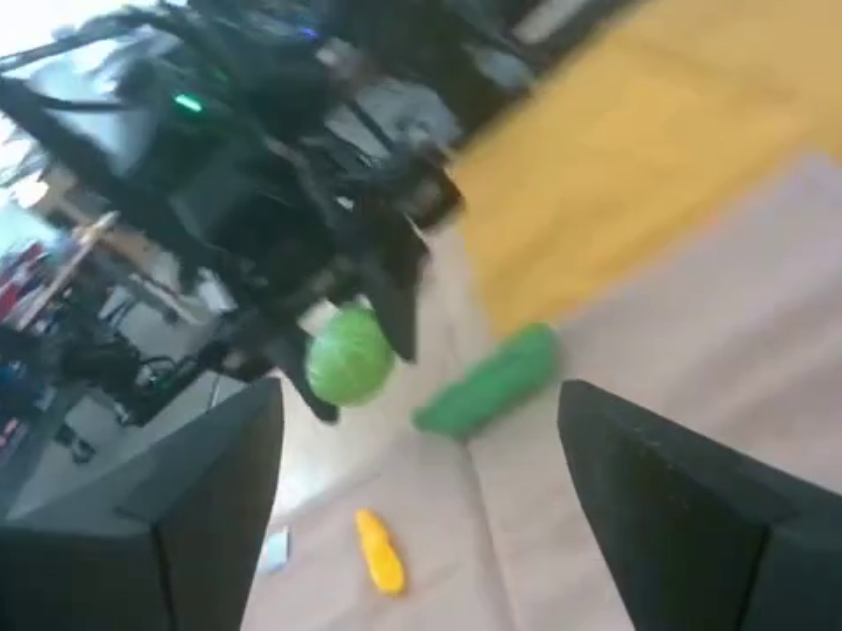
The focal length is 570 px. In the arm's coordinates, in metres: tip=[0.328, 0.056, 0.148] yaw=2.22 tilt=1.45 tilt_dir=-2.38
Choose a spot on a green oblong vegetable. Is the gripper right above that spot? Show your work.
Green oblong vegetable: at (486, 382)
Going straight down, the gripper lands: below the image
Gap right in the image ≈ -0.047 m
Gap up in the image ≈ 0.170 m
Image right, in the arm's axes = (cos(yaw), sin(yaw)) = (cos(2.22), sin(2.22)) = (-0.605, 0.797)
Image up, in the arm's axes = (-sin(yaw), cos(yaw)) = (-0.797, -0.605)
Move = gap right · image right + gap up · image up = -0.047 · (-0.605, 0.797) + 0.170 · (-0.797, -0.605) = (-0.107, -0.140) m
New position = tip + move = (0.328, 0.056) + (-0.107, -0.140) = (0.221, -0.084) m
Length of the move = √((-0.107)² + (-0.140)²) = 0.176 m
Lined up (within 0.02 m)? 0.176 ≥ 0.02, so no
